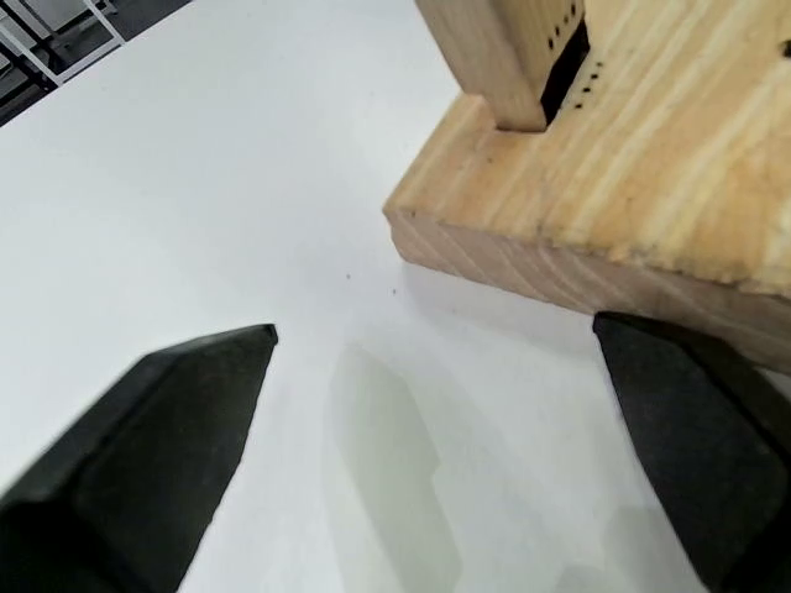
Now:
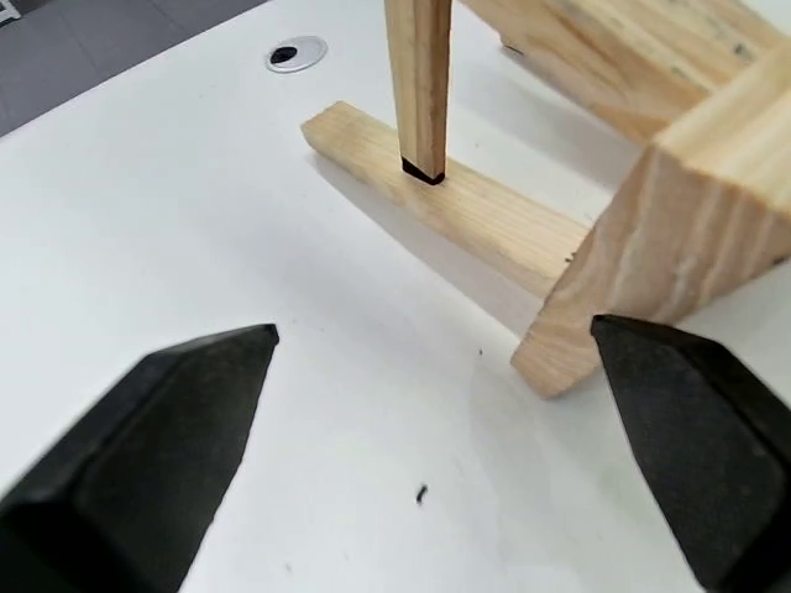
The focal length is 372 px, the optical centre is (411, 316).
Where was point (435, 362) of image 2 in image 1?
hidden
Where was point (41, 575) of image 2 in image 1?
on the gripper
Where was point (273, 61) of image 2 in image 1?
out of view
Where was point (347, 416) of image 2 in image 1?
[484, 439]
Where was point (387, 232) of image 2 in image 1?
hidden
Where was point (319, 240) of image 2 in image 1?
hidden
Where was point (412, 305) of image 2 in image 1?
hidden
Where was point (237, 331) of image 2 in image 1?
on the gripper
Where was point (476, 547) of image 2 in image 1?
out of view
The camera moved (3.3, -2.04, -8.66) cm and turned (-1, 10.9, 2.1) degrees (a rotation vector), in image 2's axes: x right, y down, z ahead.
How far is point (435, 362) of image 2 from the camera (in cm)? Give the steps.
Match in image 1: hidden, so can't triangulate
Depth by eye ≈ 19.7 cm
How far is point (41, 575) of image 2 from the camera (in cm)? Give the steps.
Match in image 1: it moves with the camera, so can't triangulate
Depth by eye ≈ 4.2 cm
